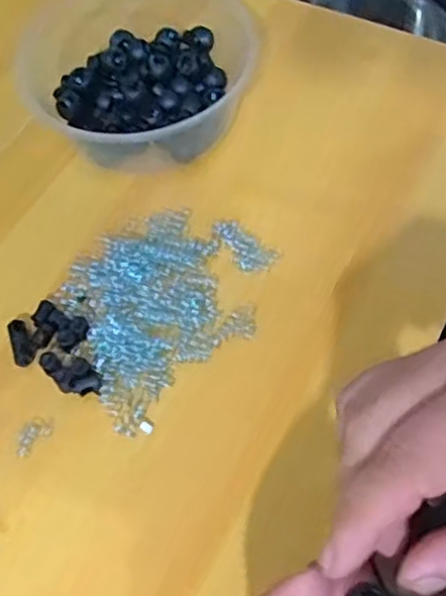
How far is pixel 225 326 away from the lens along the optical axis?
36.8 cm

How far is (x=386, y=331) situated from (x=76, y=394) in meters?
0.165

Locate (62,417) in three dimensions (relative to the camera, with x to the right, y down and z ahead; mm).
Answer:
(-82, 61, 350)

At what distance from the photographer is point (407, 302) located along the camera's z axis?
37.3 cm

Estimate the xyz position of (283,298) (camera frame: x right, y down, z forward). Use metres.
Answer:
(0.033, 0.000, 0.376)

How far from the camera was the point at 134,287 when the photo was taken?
379 mm

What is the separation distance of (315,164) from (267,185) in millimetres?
33

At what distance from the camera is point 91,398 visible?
13.94 inches

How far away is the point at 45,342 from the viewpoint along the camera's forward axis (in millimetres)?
369

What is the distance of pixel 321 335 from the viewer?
1.191 feet

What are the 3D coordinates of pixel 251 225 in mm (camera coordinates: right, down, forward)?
(17, -42, 404)

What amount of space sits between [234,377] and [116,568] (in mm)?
106

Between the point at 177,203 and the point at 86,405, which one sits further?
the point at 177,203

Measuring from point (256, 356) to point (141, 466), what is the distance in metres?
0.080

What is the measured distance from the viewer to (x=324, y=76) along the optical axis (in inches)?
18.04

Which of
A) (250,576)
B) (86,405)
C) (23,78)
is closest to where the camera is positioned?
(250,576)

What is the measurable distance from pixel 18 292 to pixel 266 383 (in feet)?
0.499

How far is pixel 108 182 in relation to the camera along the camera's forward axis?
0.426 m

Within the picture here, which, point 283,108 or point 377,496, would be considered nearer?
point 377,496

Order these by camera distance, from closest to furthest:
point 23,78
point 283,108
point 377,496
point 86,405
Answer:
point 377,496 < point 86,405 < point 23,78 < point 283,108

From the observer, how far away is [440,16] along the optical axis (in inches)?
41.86
